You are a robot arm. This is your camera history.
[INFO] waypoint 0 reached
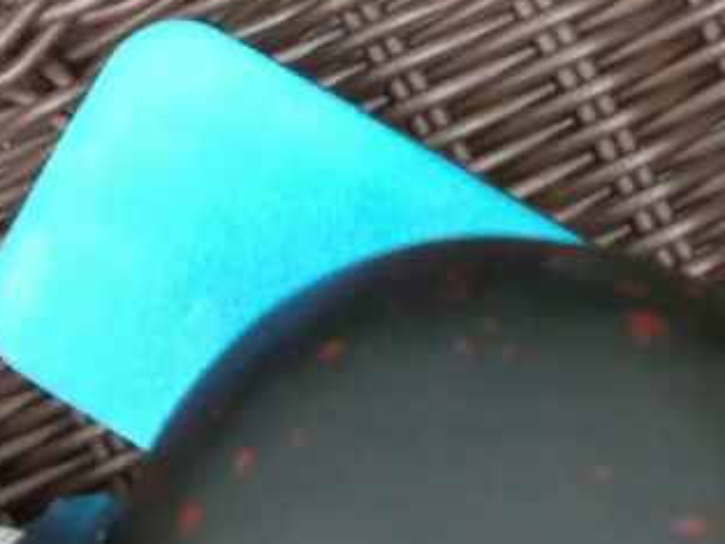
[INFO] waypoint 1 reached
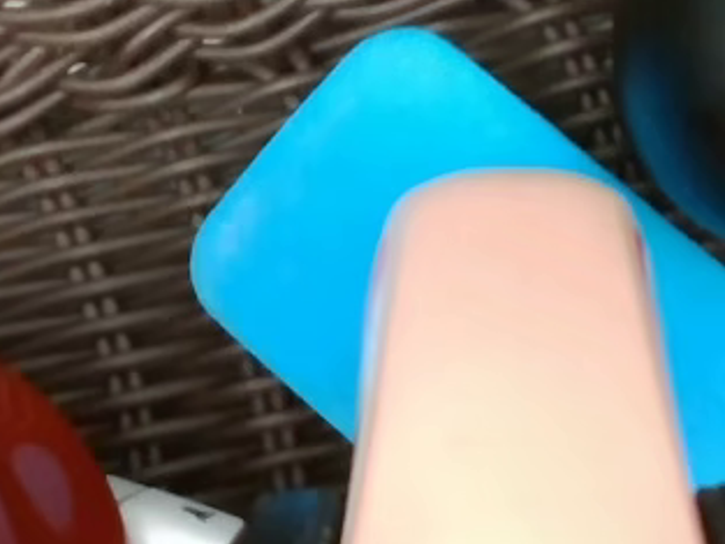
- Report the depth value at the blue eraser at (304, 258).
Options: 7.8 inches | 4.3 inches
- 7.8 inches
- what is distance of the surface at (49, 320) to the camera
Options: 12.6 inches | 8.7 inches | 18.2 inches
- 8.7 inches
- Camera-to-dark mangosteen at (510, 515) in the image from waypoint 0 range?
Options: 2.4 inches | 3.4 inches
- 3.4 inches
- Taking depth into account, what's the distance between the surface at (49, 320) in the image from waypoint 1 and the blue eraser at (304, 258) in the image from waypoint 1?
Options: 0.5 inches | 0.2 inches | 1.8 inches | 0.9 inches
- 1.8 inches
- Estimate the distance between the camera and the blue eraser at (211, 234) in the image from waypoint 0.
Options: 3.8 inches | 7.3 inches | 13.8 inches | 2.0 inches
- 7.3 inches
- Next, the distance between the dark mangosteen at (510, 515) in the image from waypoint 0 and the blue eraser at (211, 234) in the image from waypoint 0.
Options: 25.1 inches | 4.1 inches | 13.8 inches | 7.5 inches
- 4.1 inches
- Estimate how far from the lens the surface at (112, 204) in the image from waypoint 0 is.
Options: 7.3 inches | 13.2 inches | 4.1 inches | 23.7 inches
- 7.3 inches
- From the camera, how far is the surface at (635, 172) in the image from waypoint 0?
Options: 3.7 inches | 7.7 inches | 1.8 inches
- 7.7 inches
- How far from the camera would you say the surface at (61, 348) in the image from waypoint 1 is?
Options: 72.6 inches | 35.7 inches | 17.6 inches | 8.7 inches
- 8.7 inches
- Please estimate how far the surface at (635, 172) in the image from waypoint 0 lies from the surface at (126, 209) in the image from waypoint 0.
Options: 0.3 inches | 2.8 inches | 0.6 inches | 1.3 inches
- 2.8 inches
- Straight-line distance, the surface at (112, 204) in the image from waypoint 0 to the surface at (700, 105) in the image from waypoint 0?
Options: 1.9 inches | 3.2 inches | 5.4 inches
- 3.2 inches
